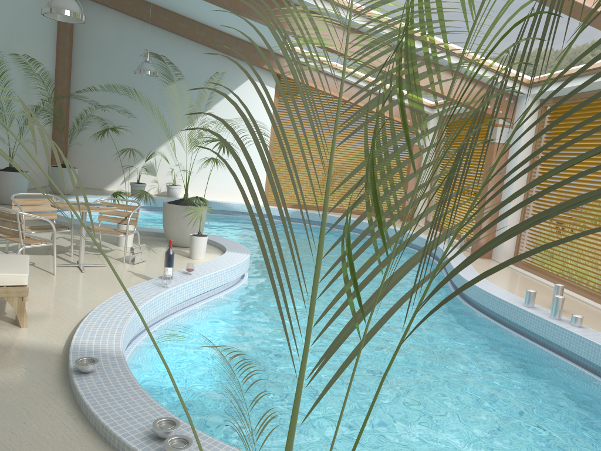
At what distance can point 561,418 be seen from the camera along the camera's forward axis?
4.15 meters

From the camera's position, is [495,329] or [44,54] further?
[44,54]

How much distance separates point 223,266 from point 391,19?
5.58 m

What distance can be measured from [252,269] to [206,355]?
11.5ft

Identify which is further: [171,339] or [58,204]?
[58,204]

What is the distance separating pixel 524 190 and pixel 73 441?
2.81 m

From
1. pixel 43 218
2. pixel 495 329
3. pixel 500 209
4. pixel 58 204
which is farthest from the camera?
pixel 500 209

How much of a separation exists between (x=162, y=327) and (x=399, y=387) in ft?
7.72

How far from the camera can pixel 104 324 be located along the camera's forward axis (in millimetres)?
4128

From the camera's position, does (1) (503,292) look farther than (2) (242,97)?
No

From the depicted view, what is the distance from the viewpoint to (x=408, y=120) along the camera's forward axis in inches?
569

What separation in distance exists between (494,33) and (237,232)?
1261 centimetres

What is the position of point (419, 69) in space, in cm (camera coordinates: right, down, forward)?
(213, -280, 934)

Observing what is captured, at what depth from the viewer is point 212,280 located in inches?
244

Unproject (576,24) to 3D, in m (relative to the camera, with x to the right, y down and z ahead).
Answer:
(8.72, -6.33, 16.44)

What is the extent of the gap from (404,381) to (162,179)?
37.0 ft

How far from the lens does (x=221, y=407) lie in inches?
146

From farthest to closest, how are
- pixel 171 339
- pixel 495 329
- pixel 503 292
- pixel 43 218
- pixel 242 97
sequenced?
pixel 242 97
pixel 503 292
pixel 495 329
pixel 43 218
pixel 171 339

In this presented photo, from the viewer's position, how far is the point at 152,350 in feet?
15.0

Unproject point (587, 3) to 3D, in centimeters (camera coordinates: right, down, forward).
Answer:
(243, -188, 441)

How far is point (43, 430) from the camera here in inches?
108

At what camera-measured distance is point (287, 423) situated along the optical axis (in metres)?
3.60

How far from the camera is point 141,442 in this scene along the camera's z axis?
2.60 metres
